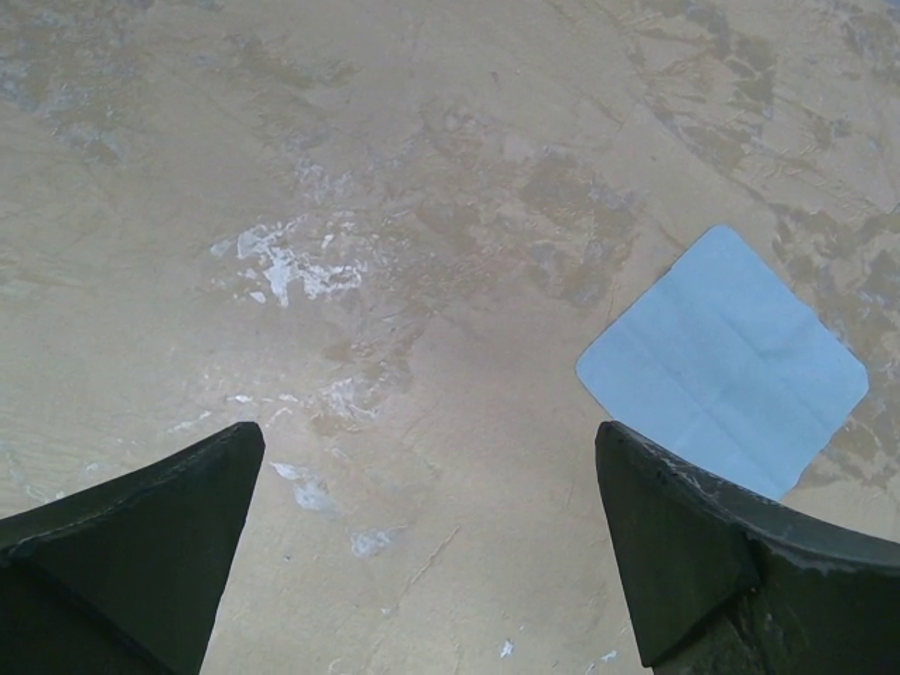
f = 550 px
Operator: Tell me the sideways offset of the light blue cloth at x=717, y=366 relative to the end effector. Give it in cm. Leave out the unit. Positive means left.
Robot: -15.9
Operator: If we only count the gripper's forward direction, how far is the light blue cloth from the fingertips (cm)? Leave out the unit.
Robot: 11.8
